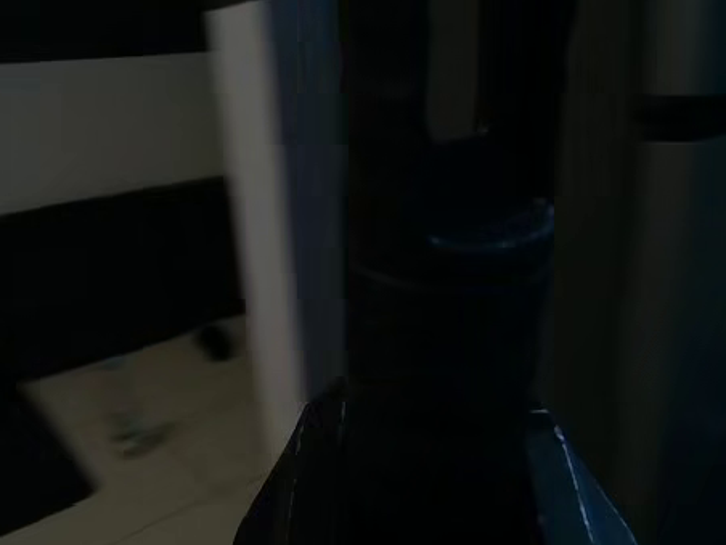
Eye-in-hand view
**Question:** Does the gap between the lens and the surface at (x=281, y=95) exceed 600 millimeters?
**Answer:** yes

**Question:** camera distance: the surface at (x=373, y=393) less than the surface at (x=254, y=270)?
**Answer:** yes

**Question:** From the camera, how far is the surface at (x=360, y=283), in millimeters?
**Answer:** It's about 66 millimeters away.

**Question:** How far is the surface at (x=280, y=322) from where the picture was taken, in millimeters?
**Answer:** Looks like 995 millimeters.

**Question:** what is distance of the surface at (x=530, y=245) to the camera
Report lengths in millimeters.
**Answer:** It's roughly 63 millimeters from the lens.

